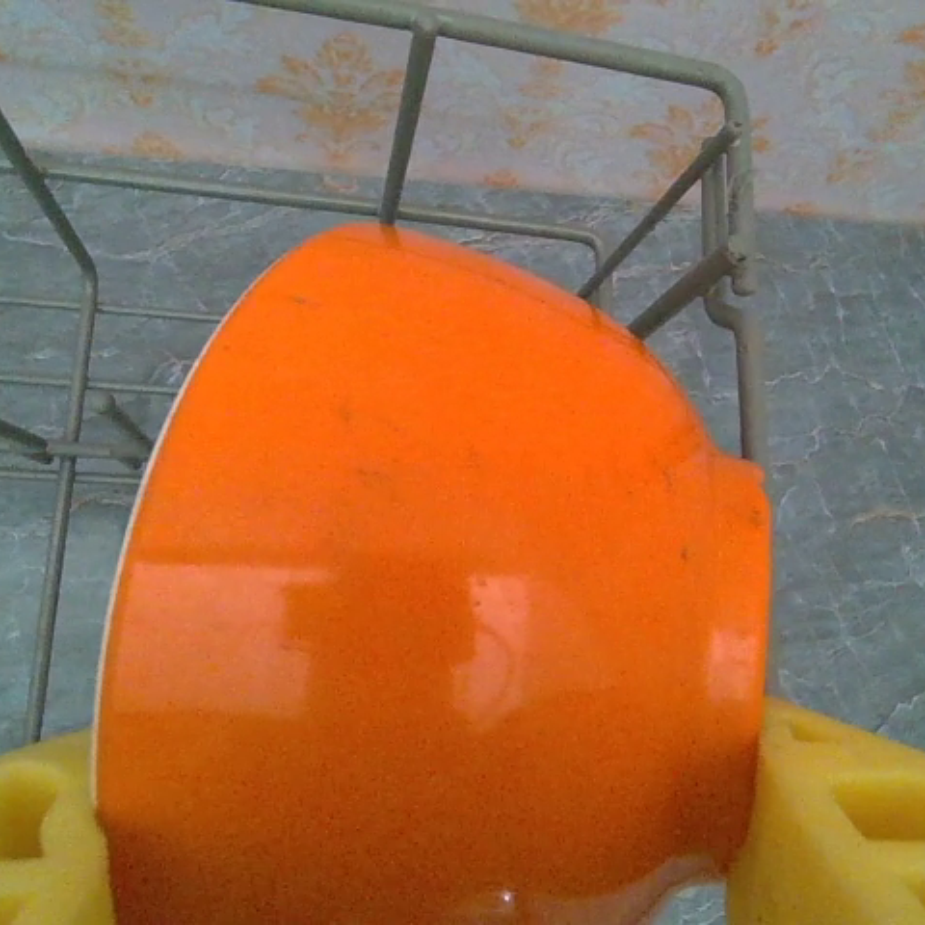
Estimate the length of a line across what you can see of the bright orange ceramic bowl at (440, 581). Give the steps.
Actual size ≈ 6.7 cm
Edges: (118, 575), (769, 575)
Size in pixels = 769 - 118 = 651 px
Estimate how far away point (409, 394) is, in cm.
7.7
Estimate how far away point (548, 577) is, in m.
0.07
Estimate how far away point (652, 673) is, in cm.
7.5
